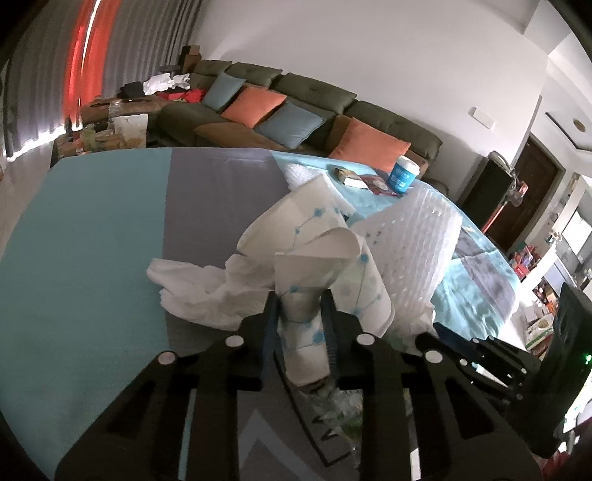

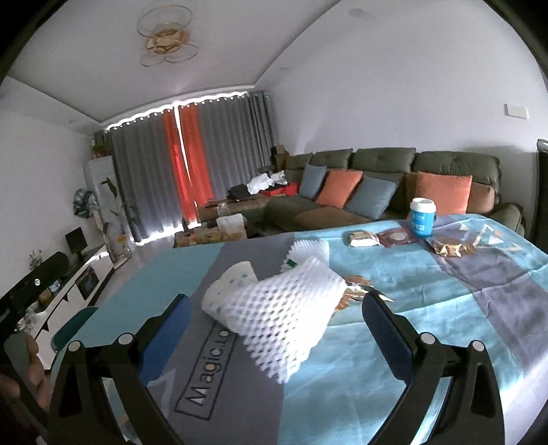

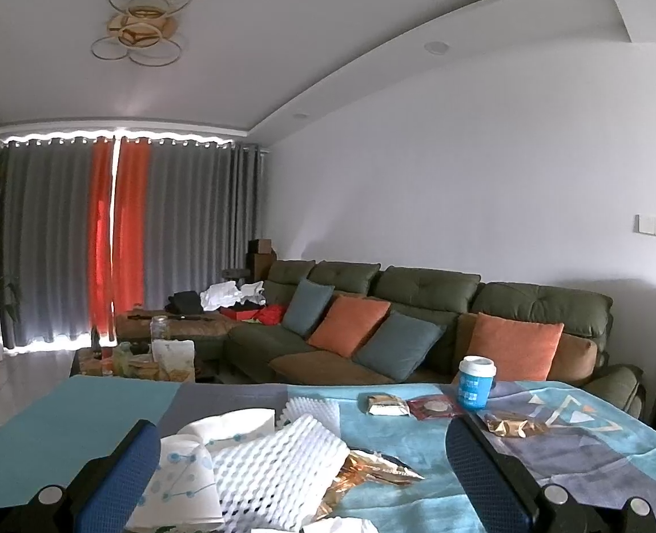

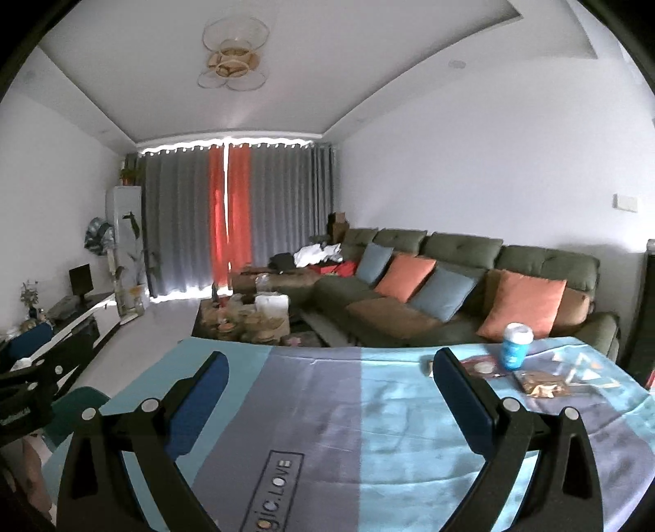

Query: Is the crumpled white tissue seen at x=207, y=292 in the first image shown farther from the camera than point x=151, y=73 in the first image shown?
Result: No
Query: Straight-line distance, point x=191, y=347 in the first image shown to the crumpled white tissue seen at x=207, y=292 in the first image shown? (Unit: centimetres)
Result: Around 3.7 cm
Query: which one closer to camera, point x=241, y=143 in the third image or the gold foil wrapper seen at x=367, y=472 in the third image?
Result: The gold foil wrapper seen at x=367, y=472 in the third image
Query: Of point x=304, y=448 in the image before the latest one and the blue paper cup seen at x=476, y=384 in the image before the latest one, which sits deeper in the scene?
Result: The blue paper cup seen at x=476, y=384 in the image before the latest one
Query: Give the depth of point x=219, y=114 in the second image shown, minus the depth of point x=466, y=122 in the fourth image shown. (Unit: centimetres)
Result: 173.2 cm
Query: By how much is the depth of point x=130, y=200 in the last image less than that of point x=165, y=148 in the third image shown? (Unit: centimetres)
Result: 104.0 cm
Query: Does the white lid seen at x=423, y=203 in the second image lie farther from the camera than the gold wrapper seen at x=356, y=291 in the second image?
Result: Yes
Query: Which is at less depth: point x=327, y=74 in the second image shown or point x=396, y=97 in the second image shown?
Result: Point x=396, y=97 in the second image shown
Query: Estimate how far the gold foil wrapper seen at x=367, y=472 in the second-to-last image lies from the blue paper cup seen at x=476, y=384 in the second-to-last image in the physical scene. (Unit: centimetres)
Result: Around 28.3 cm
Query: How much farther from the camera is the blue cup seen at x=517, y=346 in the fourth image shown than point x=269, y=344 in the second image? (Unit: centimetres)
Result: 17.7 cm
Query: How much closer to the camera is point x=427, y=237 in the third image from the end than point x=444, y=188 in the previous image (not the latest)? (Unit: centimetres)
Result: 178.6 cm
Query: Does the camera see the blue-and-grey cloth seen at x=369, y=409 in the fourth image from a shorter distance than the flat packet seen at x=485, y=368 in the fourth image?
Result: Yes
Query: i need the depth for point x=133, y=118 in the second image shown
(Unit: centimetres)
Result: Around 272.2 cm
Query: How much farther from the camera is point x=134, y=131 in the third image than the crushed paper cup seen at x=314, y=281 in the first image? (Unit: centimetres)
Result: 318.5 cm
